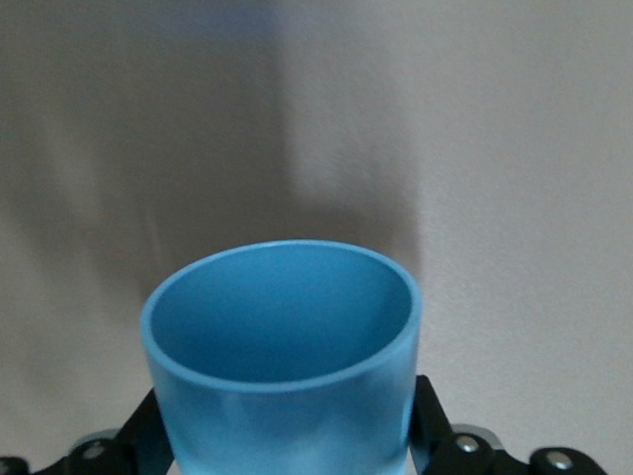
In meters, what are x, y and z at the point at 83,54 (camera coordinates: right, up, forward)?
(-0.082, 0.065, 0.160)

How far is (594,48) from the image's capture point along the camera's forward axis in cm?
16.7

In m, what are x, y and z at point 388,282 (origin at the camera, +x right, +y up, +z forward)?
(0.023, -0.014, 0.148)

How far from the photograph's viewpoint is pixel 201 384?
10.4 centimetres

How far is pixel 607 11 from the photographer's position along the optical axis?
0.537 feet

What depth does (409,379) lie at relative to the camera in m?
0.124

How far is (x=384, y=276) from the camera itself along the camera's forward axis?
0.149 m

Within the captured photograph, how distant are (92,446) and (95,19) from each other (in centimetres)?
13.7

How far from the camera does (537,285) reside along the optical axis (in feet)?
0.618

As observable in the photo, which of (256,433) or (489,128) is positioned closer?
(256,433)

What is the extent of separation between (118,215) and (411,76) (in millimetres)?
122

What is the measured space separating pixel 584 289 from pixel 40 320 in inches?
8.80

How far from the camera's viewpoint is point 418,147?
6.80 inches

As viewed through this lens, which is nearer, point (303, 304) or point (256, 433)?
point (256, 433)

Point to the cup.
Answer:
(284,374)

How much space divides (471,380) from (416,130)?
0.110 meters

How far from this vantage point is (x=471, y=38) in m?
0.164

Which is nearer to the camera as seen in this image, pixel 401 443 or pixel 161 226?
pixel 401 443
